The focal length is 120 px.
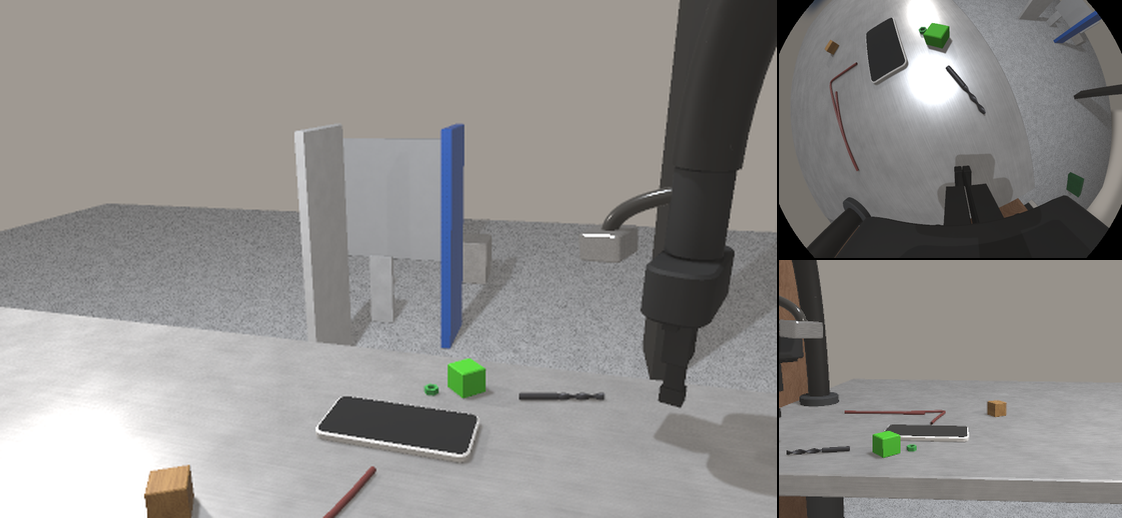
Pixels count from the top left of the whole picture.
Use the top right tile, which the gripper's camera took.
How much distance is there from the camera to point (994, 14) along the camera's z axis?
85.9cm

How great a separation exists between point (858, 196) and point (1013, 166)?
322 mm

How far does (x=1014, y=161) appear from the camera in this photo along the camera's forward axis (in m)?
0.162

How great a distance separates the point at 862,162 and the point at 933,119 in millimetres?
160

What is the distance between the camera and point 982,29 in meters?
0.890

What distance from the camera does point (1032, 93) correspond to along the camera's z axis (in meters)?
0.941

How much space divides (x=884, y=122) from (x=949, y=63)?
13.1cm

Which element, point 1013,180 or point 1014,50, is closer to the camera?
point 1013,180

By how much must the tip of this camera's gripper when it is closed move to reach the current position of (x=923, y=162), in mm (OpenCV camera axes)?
(-52, -1, 39)

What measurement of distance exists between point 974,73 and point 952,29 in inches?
3.68

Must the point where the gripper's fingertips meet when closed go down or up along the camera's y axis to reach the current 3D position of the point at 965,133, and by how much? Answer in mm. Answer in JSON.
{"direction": "up", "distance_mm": 44}

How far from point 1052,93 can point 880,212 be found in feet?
5.385

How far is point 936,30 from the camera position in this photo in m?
0.120

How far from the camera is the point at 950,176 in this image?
0.542 feet

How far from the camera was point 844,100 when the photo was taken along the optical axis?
6.21 inches

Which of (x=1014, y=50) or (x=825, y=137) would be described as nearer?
(x=825, y=137)

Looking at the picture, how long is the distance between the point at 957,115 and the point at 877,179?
0.582ft

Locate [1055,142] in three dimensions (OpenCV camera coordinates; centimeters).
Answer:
(125.2, 15.6, 97.8)

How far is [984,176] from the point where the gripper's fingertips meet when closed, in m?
0.061

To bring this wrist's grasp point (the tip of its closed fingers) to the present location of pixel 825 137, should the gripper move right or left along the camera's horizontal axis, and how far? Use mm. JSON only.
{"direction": "left", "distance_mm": 316}

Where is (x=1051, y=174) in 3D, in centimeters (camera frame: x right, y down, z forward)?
(129.4, 58.0, 101.2)

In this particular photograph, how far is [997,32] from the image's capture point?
2.912 feet

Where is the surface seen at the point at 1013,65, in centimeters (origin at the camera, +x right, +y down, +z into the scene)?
(61.9, -62.4, 92.2)

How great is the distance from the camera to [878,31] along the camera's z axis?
0.450 feet
